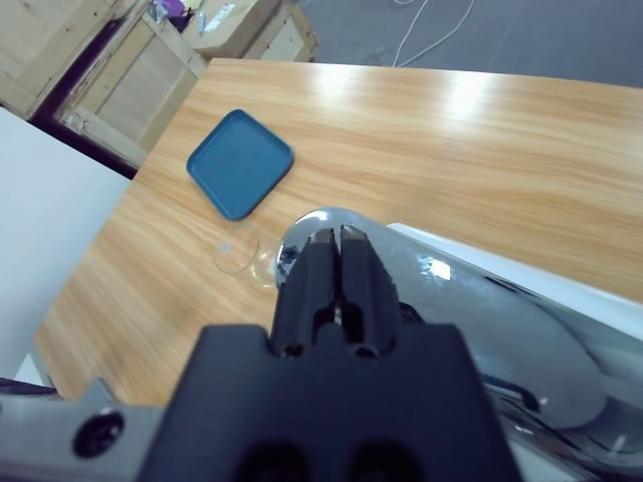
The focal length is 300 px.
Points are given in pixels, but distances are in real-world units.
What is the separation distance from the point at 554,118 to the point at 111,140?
1.164 meters

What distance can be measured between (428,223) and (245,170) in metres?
0.347

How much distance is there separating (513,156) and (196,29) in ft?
4.612

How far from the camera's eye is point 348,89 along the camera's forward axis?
1.682 ft

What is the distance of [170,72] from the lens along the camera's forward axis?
1.012 metres

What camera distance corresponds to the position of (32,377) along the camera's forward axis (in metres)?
0.606

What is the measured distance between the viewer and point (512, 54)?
4.189ft

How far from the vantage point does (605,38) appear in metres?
1.127

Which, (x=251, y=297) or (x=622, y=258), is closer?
(x=622, y=258)

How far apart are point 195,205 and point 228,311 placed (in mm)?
243

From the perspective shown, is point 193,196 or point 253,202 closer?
point 253,202

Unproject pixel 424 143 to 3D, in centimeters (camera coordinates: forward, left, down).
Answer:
(41.6, -13.2, -15.7)

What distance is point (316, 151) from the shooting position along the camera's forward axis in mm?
495

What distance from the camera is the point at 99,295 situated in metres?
0.604

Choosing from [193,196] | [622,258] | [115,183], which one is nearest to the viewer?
[622,258]

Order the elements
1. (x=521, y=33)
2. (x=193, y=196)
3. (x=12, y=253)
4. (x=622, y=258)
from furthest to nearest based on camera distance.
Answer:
(x=521, y=33), (x=12, y=253), (x=193, y=196), (x=622, y=258)

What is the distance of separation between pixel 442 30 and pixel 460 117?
58.50 inches

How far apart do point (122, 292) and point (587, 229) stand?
2.394 feet

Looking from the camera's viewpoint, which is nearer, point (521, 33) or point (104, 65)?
point (104, 65)

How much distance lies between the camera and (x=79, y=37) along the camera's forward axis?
0.782 m

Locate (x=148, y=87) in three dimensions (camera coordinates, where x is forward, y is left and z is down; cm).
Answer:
(98.2, 60.4, -55.8)

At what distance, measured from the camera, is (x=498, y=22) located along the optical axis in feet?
4.474

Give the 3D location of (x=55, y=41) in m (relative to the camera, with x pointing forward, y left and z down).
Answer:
(0.741, 0.719, -0.561)
